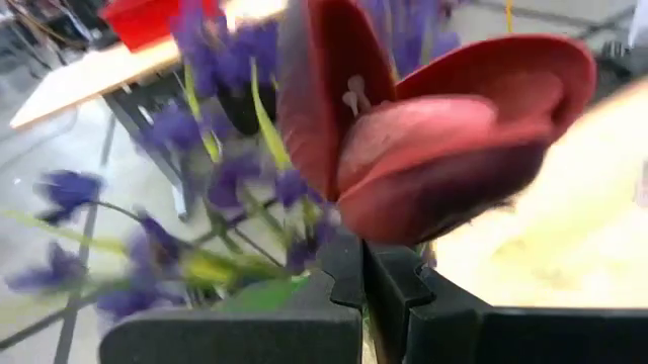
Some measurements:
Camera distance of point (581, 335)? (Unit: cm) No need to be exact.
Approximately 3 centimeters.
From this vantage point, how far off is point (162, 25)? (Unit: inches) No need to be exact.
The camera is 64 inches from point (162, 25).
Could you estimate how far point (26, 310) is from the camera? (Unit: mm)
Around 1919 millimeters.
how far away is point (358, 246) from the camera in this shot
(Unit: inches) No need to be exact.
It's roughly 3 inches from the lens.
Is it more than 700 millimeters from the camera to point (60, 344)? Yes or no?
yes
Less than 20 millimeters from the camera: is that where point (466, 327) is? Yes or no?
no
